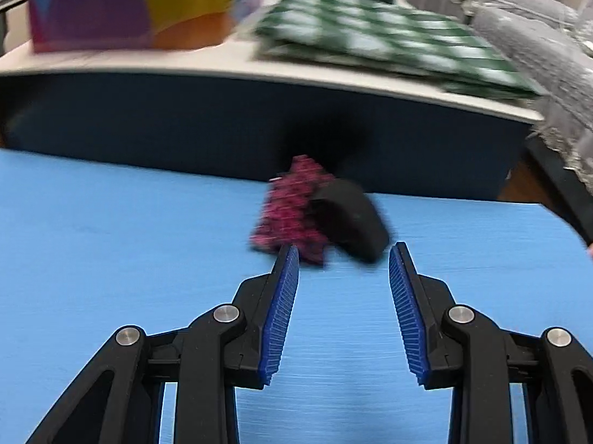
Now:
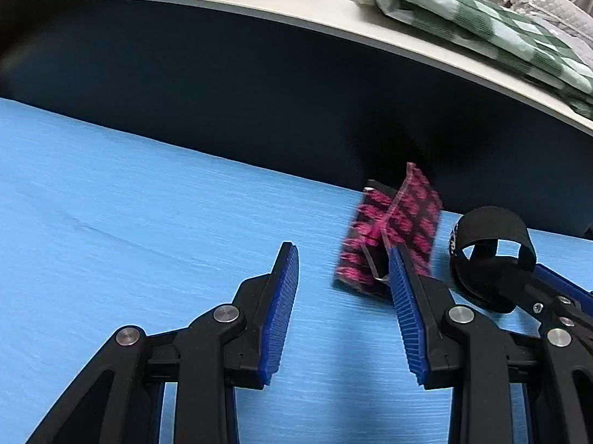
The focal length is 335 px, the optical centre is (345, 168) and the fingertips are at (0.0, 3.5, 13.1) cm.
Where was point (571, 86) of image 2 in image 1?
[436, 71]
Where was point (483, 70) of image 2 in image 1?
[342, 78]
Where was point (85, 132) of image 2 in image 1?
[81, 168]
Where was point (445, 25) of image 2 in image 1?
[310, 49]
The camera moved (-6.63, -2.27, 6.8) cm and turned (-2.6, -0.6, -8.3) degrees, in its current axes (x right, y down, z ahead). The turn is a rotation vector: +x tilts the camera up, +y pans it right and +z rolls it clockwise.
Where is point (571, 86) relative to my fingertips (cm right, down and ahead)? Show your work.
Same point in image 1: (436, 71)
Lens distortion: too large to triangulate
Depth by eye ~ 18.7 cm
Right of the camera ~ 15.6 cm
Down from the camera ~ -5.6 cm
From the fingertips = (right, down, depth) - fingertips = (15.6, -5.6, 18.7) - (0.0, 3.5, 13.1) = (15.6, -9.1, 5.6) cm
Between the fingers? no
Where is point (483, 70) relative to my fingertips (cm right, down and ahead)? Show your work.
Same point in image 1: (342, 78)
Lens distortion: too large to triangulate
Depth by eye ~ 17.3 cm
Right of the camera ~ 7.8 cm
Down from the camera ~ -5.5 cm
From the fingertips = (right, down, depth) - fingertips = (7.8, -5.5, 17.3) - (0.0, 3.5, 13.1) = (7.8, -9.0, 4.2) cm
Between the fingers? no
